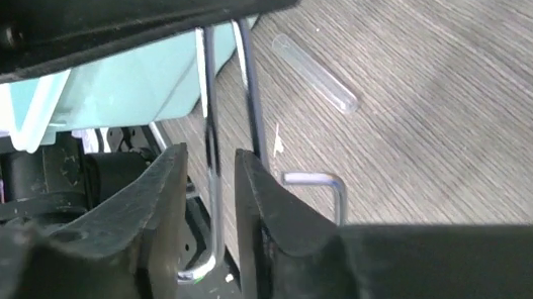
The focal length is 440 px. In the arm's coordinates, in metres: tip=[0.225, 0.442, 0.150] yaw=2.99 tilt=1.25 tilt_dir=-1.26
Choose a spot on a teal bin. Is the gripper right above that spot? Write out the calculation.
Teal bin: at (135, 88)
Going straight down, the gripper lands at: (413, 160)
Error right in the picture ≈ -0.157 m
Error up in the picture ≈ 0.051 m
Picture right, in the arm's axes = (cos(yaw), sin(yaw)) = (cos(2.99), sin(2.99)) = (-0.989, 0.151)
Picture up, in the arm's axes = (-sin(yaw), cos(yaw)) = (-0.151, -0.989)
Move = error right × picture right + error up × picture up = -0.157 × (-0.989, 0.151) + 0.051 × (-0.151, -0.989) = (0.148, -0.074) m
Goal = tip + move = (0.225, 0.442) + (0.148, -0.074) = (0.373, 0.368) m
Distance to move = √(0.148² + (-0.074)²) = 0.165 m
Lined up (within 0.02 m)? 0.165 ≥ 0.02, so no
